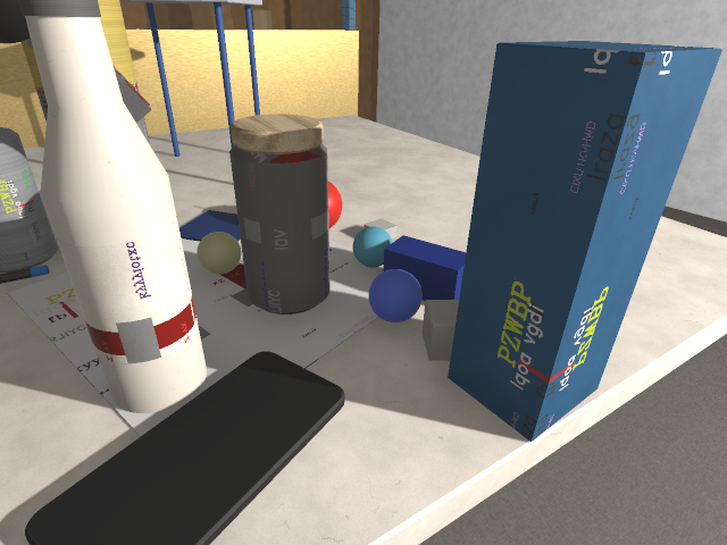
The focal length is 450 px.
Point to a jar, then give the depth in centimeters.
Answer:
[282, 210], 32.5 centimeters

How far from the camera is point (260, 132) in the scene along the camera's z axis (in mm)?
302

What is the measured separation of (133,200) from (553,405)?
10.04 inches

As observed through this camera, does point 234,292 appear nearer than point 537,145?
No

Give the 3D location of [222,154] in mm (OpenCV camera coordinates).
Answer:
(-249, -207, 797)

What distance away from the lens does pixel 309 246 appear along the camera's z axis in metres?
0.35

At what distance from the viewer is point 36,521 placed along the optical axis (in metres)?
0.21

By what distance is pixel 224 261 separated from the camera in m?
0.41

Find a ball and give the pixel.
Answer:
(395, 295)

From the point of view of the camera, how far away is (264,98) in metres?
1.00

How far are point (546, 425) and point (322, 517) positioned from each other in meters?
0.14

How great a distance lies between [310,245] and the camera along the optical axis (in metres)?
0.35

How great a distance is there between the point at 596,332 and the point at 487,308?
6.2 cm

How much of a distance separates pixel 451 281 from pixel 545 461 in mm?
1007

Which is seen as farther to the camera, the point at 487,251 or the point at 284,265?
the point at 284,265

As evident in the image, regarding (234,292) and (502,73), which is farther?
(234,292)

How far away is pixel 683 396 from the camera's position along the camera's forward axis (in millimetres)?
1377

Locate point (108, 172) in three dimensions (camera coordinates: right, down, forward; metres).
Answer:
(-0.120, -0.047, 0.214)

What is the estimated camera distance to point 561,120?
7.79 inches
